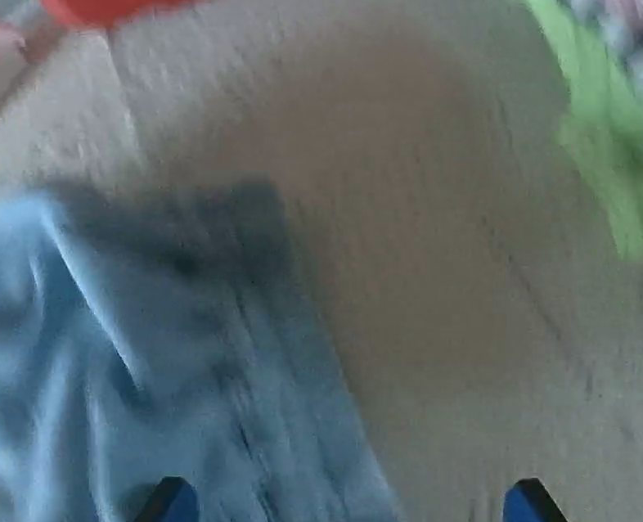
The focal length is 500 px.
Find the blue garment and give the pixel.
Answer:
(199, 487)

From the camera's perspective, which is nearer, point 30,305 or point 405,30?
point 30,305

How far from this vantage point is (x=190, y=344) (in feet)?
0.475

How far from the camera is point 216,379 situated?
146 millimetres

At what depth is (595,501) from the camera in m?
0.122

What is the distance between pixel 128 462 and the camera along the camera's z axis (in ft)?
0.419

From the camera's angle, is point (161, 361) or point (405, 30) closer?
point (161, 361)

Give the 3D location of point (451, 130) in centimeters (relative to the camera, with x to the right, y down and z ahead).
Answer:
(5.0, -5.2, 19.0)

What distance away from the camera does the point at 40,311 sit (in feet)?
0.496

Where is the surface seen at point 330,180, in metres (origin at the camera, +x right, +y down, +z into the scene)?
(0.003, -0.031, 0.190)

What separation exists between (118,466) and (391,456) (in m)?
0.081

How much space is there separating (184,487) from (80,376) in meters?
0.061

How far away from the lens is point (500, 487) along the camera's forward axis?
131 millimetres

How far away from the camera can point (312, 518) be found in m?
0.133

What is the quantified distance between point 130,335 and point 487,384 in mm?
106

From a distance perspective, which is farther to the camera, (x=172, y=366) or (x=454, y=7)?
(x=454, y=7)

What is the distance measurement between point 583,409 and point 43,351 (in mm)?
175

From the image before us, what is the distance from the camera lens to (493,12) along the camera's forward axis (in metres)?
0.220
